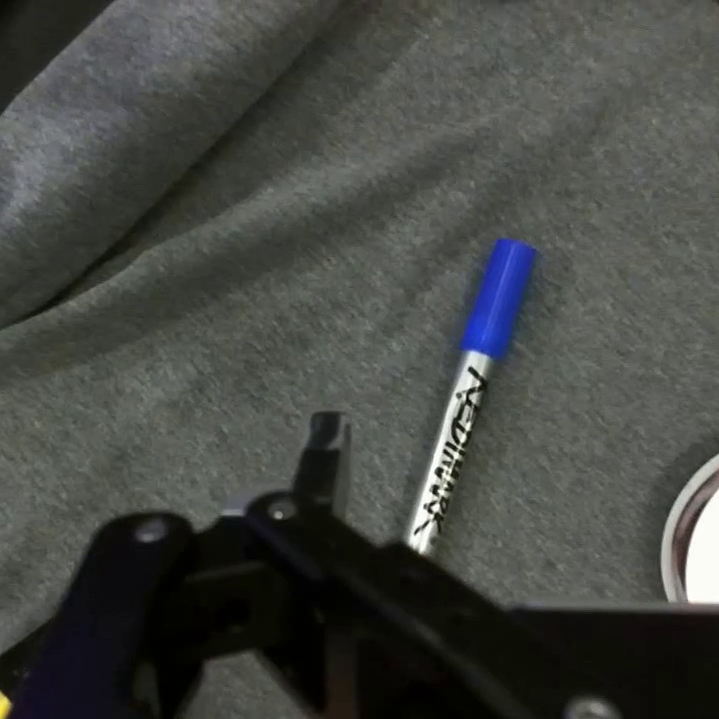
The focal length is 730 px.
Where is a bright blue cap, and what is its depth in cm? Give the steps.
Location: (489, 331)
Edge pixels: (481, 353), (518, 241)
Size in the image = sqrt((518 - 481)^2 + (353 - 241)^2) = 118 px
True size ≈ 4.4 cm
Distance from the camera = focal length * true size / size in the image = 730 * 4.4 / 118 = 27.2 cm
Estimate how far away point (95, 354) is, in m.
0.283
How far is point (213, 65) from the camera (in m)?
0.257
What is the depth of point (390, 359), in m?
0.287
